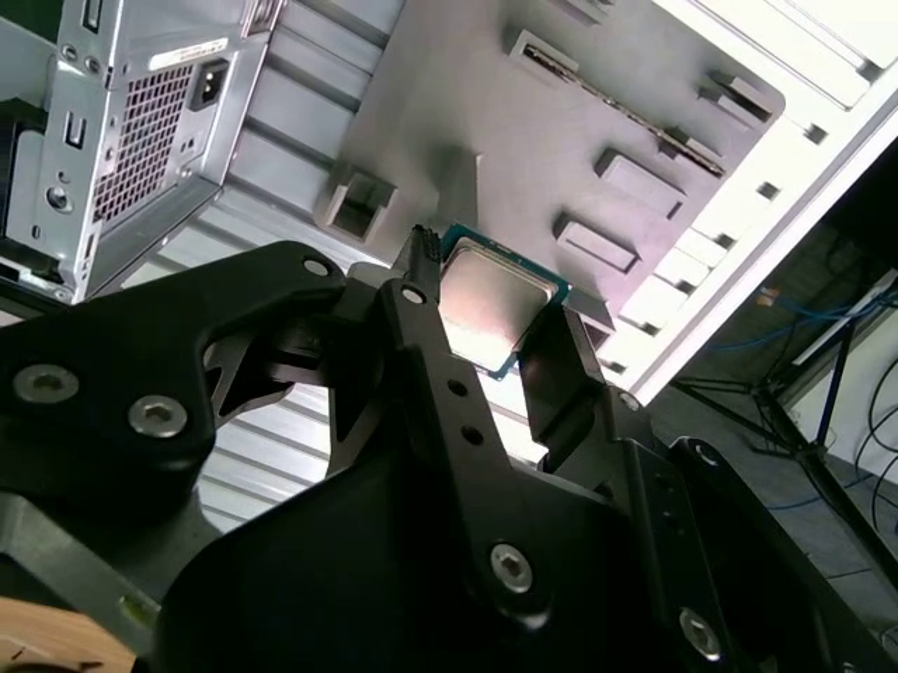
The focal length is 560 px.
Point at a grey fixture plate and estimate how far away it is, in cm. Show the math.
Location: (446, 91)
Endpoints: (366, 93), (713, 176)
Size in the image = sqrt((713 - 366)^2 + (176 - 93)^2) = 357 px
True size ≈ 21.5 cm
Depth = focal length * true size / size in the image = 560 * 21.5 / 357 = 33.7 cm
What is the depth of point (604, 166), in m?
0.333
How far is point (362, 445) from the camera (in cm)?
10.2
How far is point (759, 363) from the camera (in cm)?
144.3
